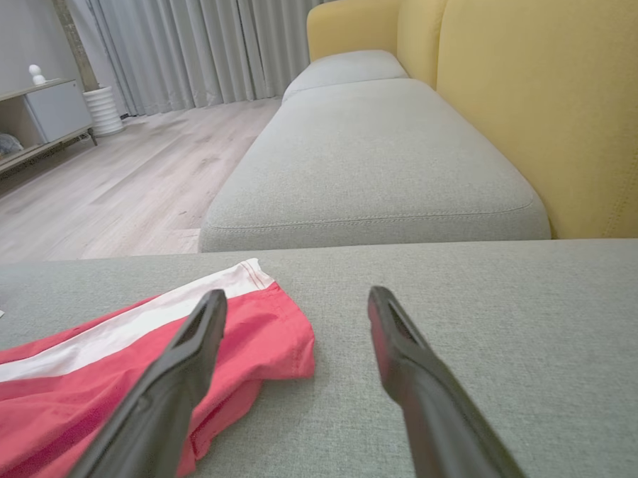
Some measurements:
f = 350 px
Give me the range from the camera to the yellow backrest near (603, 108). Use cm.
Looking through the camera, the yellow backrest near (603, 108) is about 46.5 centimeters away.
Give me the range from the camera to the point at (398, 10). Use cm.
Looking through the camera, the point at (398, 10) is about 239.2 centimeters away.
Give me the range from the camera to the point at (17, 276). Use cm.
Looking through the camera, the point at (17, 276) is about 42.9 centimeters away.
Give me the range from the camera to the point at (259, 176). Use cm.
Looking through the camera, the point at (259, 176) is about 66.0 centimeters away.
Give me the range from the camera to the point at (524, 97). Use cm.
Looking through the camera, the point at (524, 97) is about 66.8 centimeters away.
Give me the range from the camera to the point at (244, 423). Use cm.
Looking through the camera, the point at (244, 423) is about 20.8 centimeters away.
